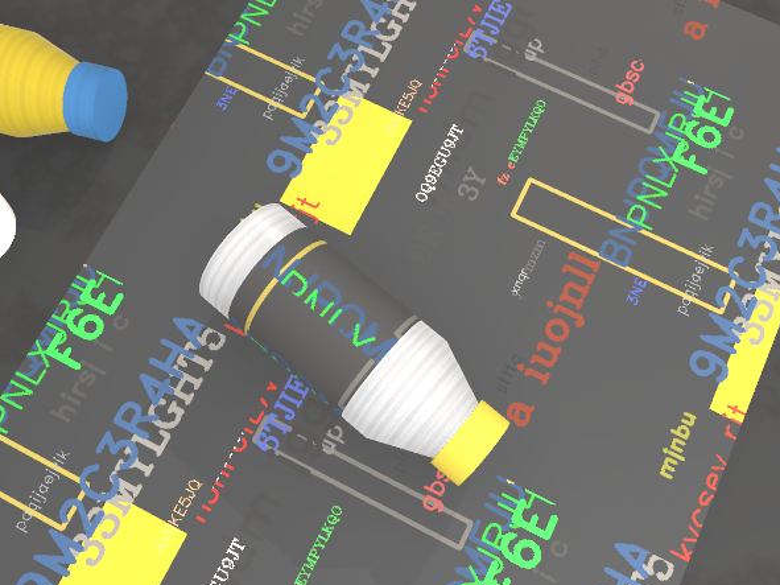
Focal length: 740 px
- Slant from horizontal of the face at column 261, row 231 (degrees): 18
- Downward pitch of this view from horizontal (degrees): 74
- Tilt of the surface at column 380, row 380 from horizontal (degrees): 17
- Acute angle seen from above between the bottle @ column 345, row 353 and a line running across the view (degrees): 40
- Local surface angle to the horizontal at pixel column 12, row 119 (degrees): 72
